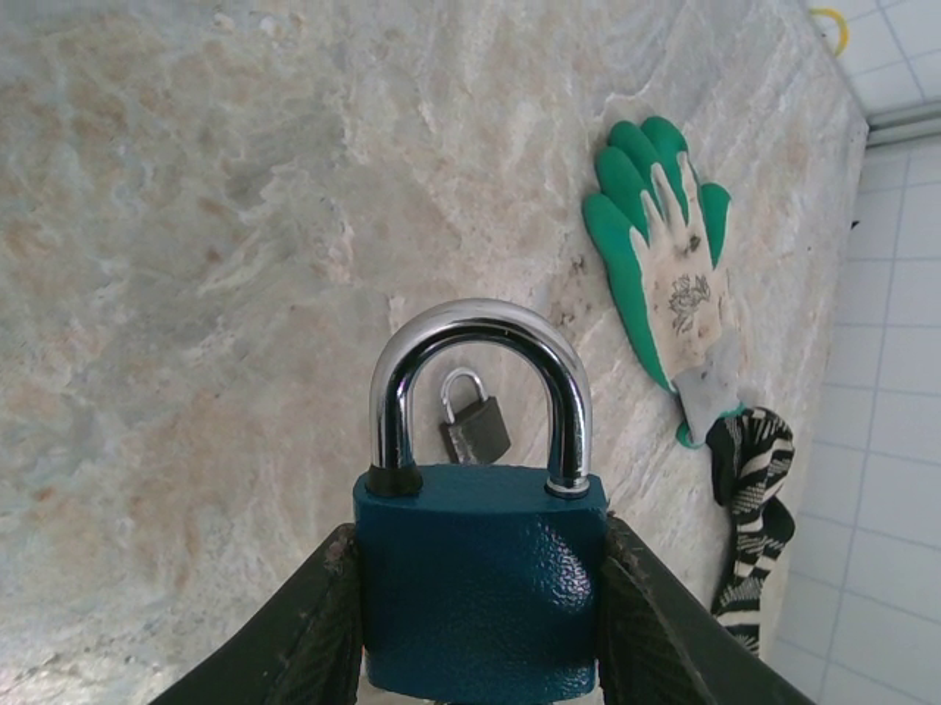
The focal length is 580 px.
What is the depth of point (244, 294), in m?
0.214
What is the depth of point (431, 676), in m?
0.065
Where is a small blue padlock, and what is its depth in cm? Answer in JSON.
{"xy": [481, 557], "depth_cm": 8.2}
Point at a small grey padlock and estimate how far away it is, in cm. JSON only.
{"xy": [475, 434], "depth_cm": 27.3}
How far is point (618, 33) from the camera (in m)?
0.340
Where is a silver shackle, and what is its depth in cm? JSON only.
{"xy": [494, 322], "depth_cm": 7.7}
